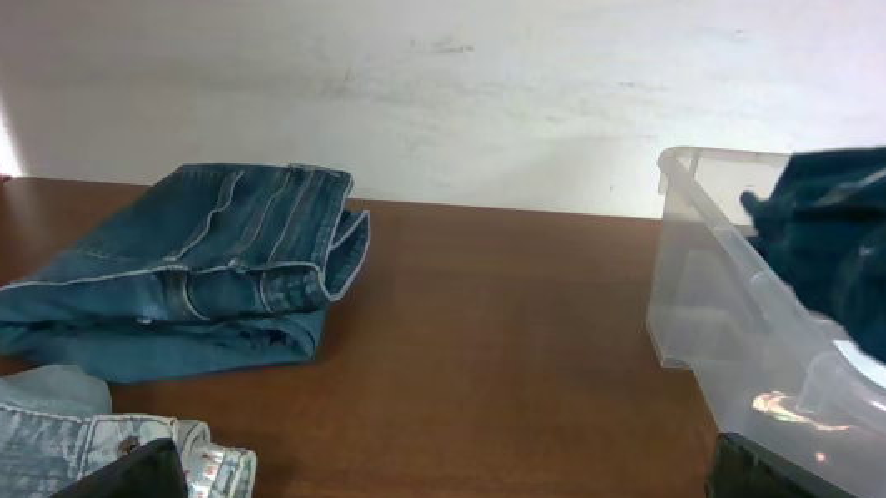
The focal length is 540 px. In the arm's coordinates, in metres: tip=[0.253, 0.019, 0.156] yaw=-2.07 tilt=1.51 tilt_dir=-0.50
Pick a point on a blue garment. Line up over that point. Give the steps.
Blue garment: at (192, 290)
Where the gripper would land: below the image
Error right in the image: about -0.160 m
Error up in the image: about 0.229 m
Image right, in the arm's axes = (cos(yaw), sin(yaw)) = (cos(-2.07), sin(-2.07)) = (-0.479, -0.878)
Image up, in the arm's axes = (-sin(yaw), cos(yaw)) = (0.878, -0.479)
Move = error right * image right + error up * image up = -0.160 * (-0.479, -0.878) + 0.229 * (0.878, -0.479) = (0.278, 0.031) m
Target = tip + move = (0.253, 0.019) + (0.278, 0.031) = (0.531, 0.050) m
Length of the move = sqrt(0.278^2 + 0.031^2) = 0.280 m
Lined up to begin with (within 0.02 m)? 0.280 >= 0.02, so no
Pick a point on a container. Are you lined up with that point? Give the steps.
Container: at (876, 425)
Where the gripper would land: below the image
Error right in the image: about 0.136 m
Error up in the image: about 0.055 m
Image right, in the arm's axes = (cos(yaw), sin(yaw)) = (cos(-2.07), sin(-2.07)) = (-0.479, -0.878)
Image up, in the arm's axes = (-sin(yaw), cos(yaw)) = (0.878, -0.479)
Move = error right * image right + error up * image up = 0.136 * (-0.479, -0.878) + 0.055 * (0.878, -0.479) = (-0.017, -0.146) m
Target = tip + move = (0.253, 0.019) + (-0.017, -0.146) = (0.236, -0.127) m
Length of the move = sqrt((-0.017)^2 + (-0.146)^2) = 0.147 m
Lined up (within 0.02 m)? 0.147 >= 0.02, so no
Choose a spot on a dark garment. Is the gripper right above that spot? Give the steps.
Dark garment: at (870, 217)
Where the gripper would land: below the image
Error right in the image: about 0.223 m
Error up in the image: about 0.193 m
Image right, in the arm's axes = (cos(yaw), sin(yaw)) = (cos(-2.07), sin(-2.07)) = (-0.479, -0.878)
Image up, in the arm's axes = (-sin(yaw), cos(yaw)) = (0.878, -0.479)
Move = error right * image right + error up * image up = 0.223 * (-0.479, -0.878) + 0.193 * (0.878, -0.479) = (0.063, -0.288) m
Target = tip + move = (0.253, 0.019) + (0.063, -0.288) = (0.316, -0.269) m
Length of the move = sqrt(0.063^2 + (-0.288)^2) = 0.295 m
Lined up (within 0.02 m)? 0.295 >= 0.02, so no
